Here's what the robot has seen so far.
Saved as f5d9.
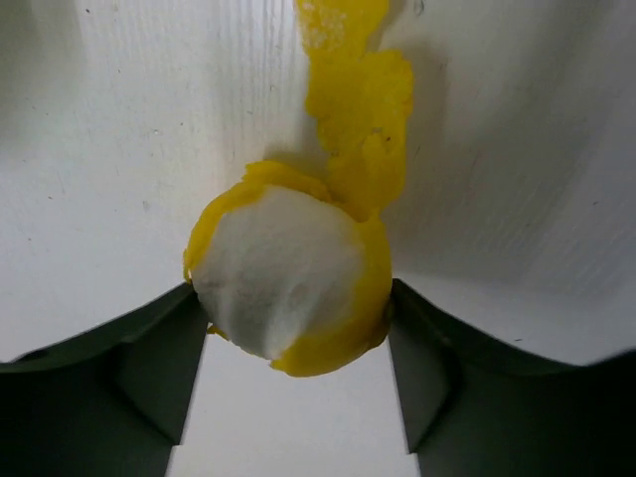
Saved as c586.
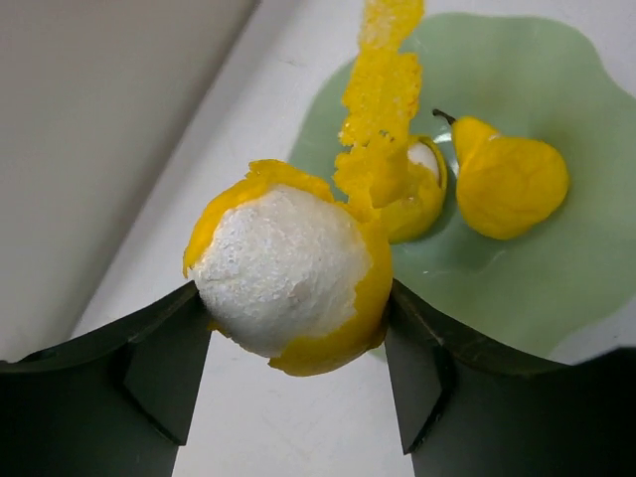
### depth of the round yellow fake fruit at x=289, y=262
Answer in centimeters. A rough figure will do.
approx. 11 centimeters

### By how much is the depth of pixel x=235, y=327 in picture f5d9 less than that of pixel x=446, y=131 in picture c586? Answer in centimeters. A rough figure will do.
17 centimeters

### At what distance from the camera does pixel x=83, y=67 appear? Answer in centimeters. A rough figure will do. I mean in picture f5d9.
approx. 13 centimeters

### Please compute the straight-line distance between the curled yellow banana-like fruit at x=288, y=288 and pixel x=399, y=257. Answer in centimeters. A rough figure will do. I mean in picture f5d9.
approx. 6 centimeters

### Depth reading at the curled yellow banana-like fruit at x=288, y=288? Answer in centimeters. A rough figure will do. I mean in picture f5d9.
approx. 11 centimeters

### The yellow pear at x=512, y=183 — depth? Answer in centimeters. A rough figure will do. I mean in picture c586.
approx. 23 centimeters

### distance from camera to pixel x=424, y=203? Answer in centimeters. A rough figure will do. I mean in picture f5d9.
approx. 13 centimeters

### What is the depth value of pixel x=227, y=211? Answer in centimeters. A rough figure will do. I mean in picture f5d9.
approx. 11 centimeters

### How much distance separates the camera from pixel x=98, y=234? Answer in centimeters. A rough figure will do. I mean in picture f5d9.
approx. 19 centimeters

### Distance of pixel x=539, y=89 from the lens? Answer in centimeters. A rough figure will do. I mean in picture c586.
approx. 24 centimeters

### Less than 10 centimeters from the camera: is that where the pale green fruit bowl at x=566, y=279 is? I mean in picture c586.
no

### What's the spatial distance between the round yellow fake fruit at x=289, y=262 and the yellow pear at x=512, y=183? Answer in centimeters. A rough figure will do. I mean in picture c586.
approx. 18 centimeters

